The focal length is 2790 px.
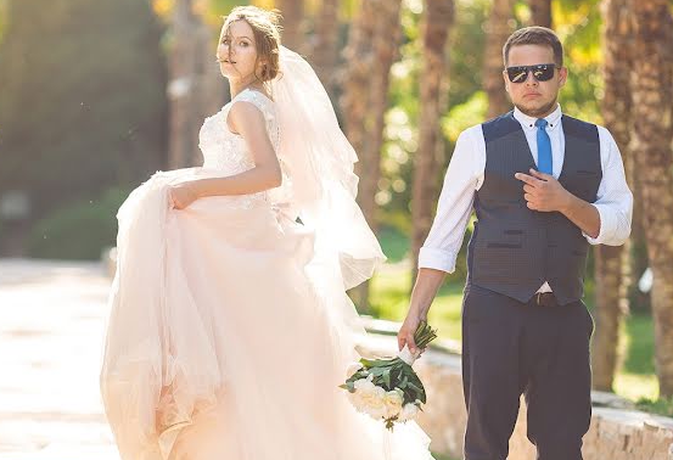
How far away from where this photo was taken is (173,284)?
12.9 m

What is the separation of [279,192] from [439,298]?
2983 cm

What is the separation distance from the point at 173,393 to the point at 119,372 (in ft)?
0.85

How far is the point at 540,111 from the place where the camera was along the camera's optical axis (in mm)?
11156

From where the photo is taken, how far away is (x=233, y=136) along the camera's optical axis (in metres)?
13.2

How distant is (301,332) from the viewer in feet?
43.3

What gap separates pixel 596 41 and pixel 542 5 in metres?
21.0

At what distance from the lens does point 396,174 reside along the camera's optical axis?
55.9 m

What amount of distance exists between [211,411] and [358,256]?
1.44 m

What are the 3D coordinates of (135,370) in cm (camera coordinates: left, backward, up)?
(90, -1248, -63)

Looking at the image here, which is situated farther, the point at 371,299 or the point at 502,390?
the point at 371,299

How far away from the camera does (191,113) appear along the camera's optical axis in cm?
6887

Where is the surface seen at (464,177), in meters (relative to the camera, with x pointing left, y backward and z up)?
(-0.51, -11.14, 0.21)

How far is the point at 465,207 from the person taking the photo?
11.3 meters

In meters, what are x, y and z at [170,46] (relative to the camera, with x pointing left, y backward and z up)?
(4.61, -77.59, 5.10)

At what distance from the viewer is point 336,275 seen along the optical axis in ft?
44.8

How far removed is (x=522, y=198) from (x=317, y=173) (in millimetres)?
2749

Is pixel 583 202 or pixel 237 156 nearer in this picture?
pixel 583 202

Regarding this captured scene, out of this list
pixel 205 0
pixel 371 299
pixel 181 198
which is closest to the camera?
pixel 181 198

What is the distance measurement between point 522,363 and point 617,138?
40.8ft

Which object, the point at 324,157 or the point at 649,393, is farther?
the point at 649,393

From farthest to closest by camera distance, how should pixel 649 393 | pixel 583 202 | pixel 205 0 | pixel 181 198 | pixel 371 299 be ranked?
pixel 205 0 → pixel 371 299 → pixel 649 393 → pixel 181 198 → pixel 583 202

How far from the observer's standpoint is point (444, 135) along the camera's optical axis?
5382cm
